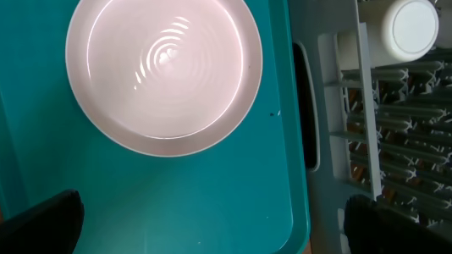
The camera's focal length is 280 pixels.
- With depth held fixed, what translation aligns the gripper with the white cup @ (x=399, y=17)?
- That's 15.6 cm to the right and 3.9 cm up.
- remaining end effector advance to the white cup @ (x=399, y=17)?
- I'd say 17.0 cm.
